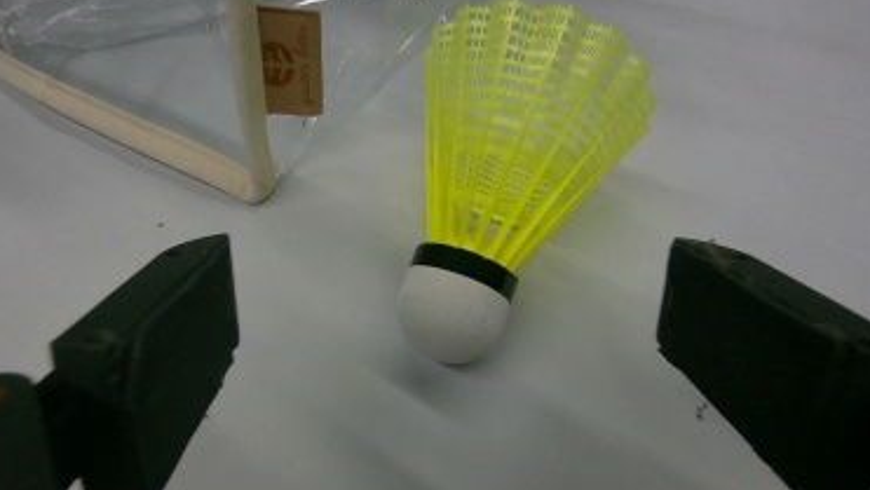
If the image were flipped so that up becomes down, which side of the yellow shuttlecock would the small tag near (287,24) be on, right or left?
left
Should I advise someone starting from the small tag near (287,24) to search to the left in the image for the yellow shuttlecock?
no
